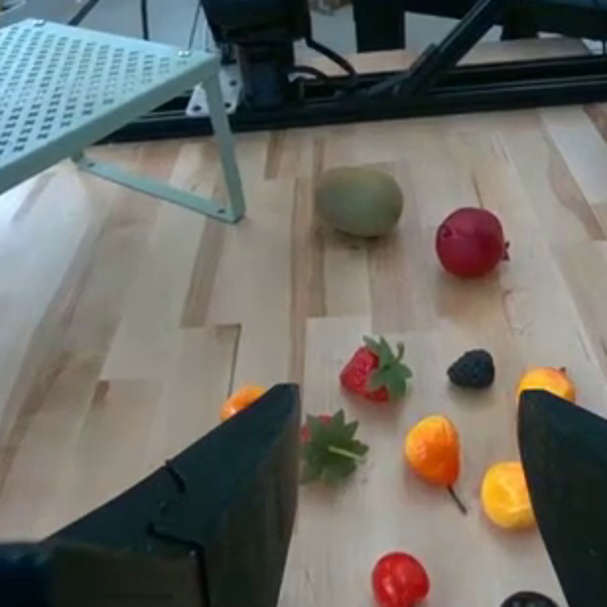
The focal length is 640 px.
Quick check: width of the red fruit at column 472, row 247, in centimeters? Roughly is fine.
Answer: That'd be about 4 cm.
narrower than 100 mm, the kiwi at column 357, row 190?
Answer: yes
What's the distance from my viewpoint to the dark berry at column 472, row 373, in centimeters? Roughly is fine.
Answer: Looks like 36 cm.
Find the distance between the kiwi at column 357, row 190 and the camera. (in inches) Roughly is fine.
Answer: It's about 18 in away.
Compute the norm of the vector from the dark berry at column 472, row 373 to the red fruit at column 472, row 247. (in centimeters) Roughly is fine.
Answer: Straight line: 10 cm.
